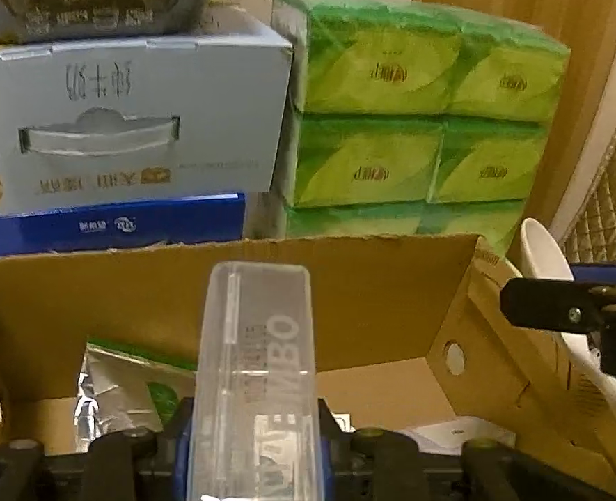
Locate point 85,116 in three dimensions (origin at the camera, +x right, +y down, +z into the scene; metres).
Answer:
(-0.149, -0.093, 0.323)

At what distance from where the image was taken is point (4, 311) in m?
0.26

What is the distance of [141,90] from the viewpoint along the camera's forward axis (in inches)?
12.93

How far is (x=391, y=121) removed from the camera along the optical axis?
0.41 m

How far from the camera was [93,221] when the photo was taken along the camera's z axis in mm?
374

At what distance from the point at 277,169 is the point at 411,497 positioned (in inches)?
14.30

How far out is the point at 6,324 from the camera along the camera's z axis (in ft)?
0.88

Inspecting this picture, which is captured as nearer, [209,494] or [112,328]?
[209,494]

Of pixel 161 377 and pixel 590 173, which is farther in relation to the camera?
pixel 590 173

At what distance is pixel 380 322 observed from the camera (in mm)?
373

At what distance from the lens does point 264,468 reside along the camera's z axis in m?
0.10

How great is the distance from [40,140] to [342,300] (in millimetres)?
236

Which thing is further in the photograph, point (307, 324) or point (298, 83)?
point (298, 83)

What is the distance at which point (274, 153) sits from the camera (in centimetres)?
40.0

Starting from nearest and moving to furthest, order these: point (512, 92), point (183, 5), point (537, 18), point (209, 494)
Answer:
point (209, 494)
point (183, 5)
point (512, 92)
point (537, 18)

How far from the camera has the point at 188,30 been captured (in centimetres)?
34.8

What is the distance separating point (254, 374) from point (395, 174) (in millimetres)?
340

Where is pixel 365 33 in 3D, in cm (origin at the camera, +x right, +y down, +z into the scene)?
(4.4, -15.8, 35.4)

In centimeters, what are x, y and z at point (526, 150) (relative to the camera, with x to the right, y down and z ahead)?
(21.5, -9.9, 47.1)

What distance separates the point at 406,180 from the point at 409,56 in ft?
0.37

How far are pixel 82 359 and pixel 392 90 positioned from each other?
300 mm

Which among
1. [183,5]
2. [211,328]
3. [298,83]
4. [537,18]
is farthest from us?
[537,18]

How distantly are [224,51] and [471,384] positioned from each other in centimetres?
29.6
